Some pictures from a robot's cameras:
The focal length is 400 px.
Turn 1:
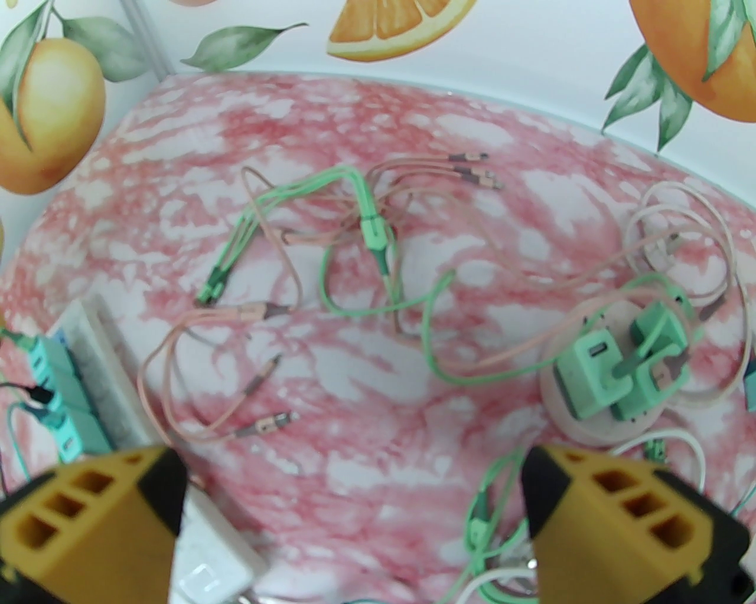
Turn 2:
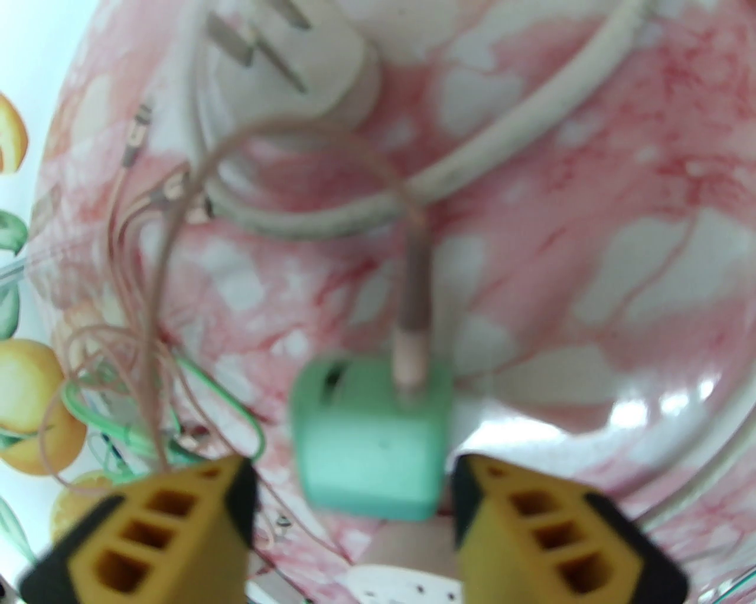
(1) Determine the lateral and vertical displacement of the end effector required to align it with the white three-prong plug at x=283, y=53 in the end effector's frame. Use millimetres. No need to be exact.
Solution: left: 22, then up: 99
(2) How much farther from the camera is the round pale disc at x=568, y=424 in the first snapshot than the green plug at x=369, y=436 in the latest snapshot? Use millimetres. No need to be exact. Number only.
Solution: 118
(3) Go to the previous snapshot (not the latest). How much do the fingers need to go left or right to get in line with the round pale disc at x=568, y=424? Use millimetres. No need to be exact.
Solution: right: 131
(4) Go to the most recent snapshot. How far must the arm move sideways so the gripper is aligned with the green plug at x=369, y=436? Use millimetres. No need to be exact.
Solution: right: 1
